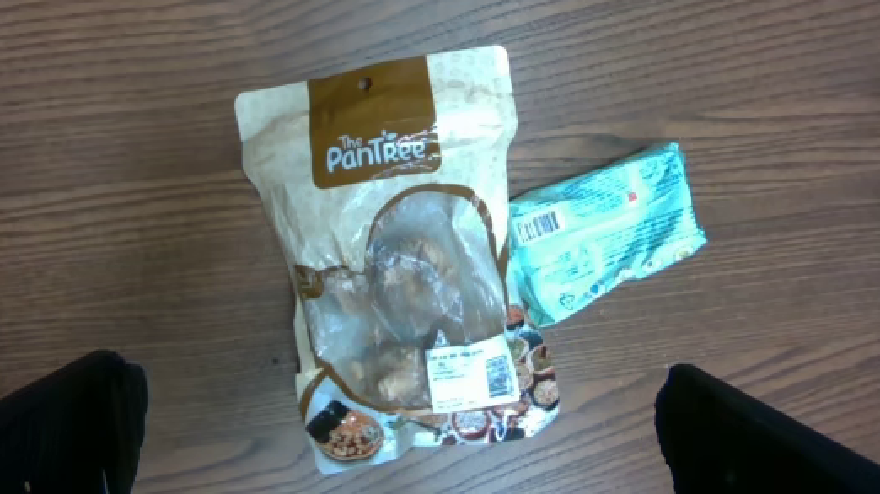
What's the approach distance from the fingertips to the snack pouch at column 397, row 258?
=> 18.3 cm.
So if I just push forward from here, do I pass within 5 cm of the snack pouch at column 397, row 258? (yes/no)
=> No.
